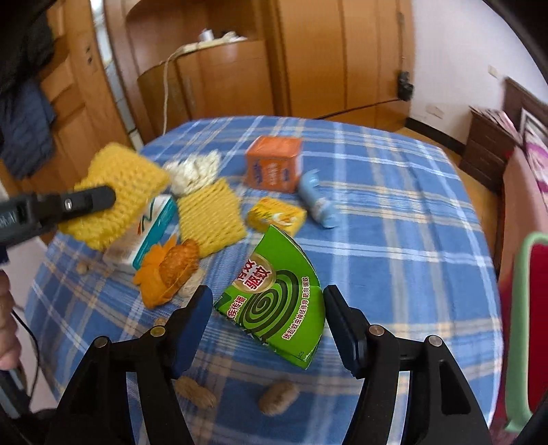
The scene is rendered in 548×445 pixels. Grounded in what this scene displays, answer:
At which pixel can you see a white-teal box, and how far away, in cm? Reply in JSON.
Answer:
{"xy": [151, 233], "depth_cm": 17.5}

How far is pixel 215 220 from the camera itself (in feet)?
0.576

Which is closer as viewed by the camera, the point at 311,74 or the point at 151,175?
the point at 151,175

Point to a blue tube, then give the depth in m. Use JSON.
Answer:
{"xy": [317, 200], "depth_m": 0.174}

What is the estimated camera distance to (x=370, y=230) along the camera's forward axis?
169mm

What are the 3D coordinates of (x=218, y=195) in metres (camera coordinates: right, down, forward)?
(-0.051, -0.038, 0.202)

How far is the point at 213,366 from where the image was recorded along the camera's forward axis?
0.112m

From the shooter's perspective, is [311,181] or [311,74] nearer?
[311,181]

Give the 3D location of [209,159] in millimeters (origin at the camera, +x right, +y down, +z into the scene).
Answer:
(-65, -81, 211)

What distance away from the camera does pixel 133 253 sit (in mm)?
157

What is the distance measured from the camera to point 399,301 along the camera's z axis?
12.4cm

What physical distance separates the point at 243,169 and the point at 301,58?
741 millimetres

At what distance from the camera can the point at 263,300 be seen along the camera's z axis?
111 millimetres

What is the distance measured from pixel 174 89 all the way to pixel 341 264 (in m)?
0.855

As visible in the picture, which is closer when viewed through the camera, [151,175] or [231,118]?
[151,175]

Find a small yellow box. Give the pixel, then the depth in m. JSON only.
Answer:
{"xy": [277, 216], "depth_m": 0.169}

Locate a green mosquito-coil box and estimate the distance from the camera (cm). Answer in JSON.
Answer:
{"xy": [277, 298], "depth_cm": 11.0}

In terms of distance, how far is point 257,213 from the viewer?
0.572 feet

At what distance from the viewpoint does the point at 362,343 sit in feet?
0.219

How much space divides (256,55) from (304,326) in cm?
88.0

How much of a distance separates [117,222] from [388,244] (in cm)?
20.7

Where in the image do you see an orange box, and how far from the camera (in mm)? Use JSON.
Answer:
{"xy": [274, 164], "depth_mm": 191}
